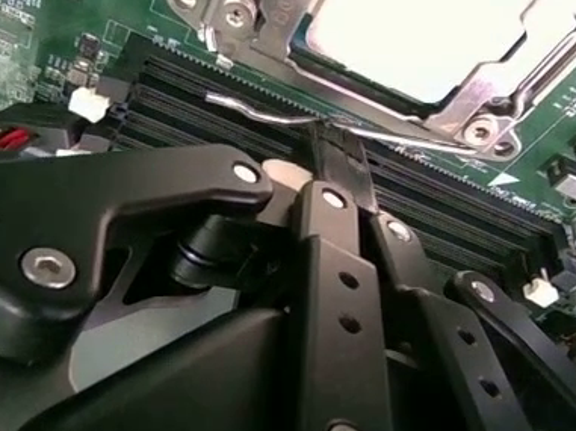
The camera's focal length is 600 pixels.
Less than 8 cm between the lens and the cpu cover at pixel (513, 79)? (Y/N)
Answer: N
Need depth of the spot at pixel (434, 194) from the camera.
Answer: roughly 17.9 cm
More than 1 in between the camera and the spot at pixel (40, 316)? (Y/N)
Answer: Y
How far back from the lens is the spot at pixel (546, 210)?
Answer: roughly 18.4 cm
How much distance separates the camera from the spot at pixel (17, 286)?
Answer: roughly 6.8 cm
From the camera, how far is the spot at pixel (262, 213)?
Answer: roughly 11.5 cm
